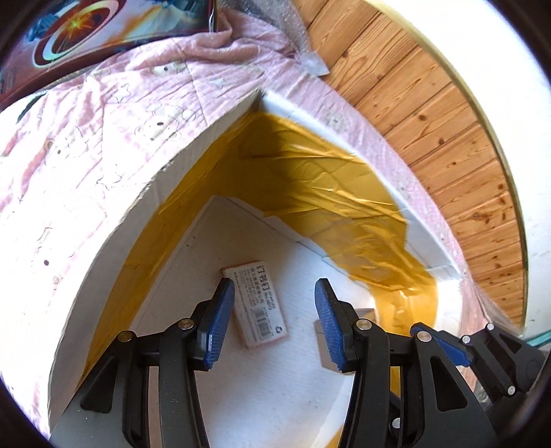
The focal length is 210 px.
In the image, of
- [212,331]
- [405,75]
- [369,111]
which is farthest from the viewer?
[369,111]

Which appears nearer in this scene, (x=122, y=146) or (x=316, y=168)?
(x=316, y=168)

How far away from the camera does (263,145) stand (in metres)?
0.119

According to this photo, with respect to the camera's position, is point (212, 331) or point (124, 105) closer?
point (212, 331)

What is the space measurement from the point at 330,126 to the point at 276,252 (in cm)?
22.3

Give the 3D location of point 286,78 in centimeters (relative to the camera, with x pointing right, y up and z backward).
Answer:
(2.3, 25.0, -29.0)

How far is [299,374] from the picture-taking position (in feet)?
0.552

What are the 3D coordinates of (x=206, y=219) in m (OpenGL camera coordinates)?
(-0.057, 0.008, -0.178)

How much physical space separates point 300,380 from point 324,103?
0.395m

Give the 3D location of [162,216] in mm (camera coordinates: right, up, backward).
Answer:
(-47, 5, -83)

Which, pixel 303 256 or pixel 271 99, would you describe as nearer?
pixel 271 99

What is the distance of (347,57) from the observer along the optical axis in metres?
0.295

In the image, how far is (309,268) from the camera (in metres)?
0.208

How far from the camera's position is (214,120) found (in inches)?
2.83

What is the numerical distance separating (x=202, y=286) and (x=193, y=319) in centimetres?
8.4

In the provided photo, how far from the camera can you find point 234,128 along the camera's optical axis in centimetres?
9.2

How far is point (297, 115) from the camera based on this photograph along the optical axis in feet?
0.311

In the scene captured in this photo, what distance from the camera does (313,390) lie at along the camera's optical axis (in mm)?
168

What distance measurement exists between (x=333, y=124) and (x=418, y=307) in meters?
0.285

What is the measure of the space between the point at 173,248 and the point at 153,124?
142 mm

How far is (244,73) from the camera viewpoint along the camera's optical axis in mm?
255

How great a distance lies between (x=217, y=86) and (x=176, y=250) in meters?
0.215

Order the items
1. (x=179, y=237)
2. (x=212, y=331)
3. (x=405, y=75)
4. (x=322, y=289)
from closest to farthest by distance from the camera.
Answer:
(x=212, y=331), (x=322, y=289), (x=179, y=237), (x=405, y=75)
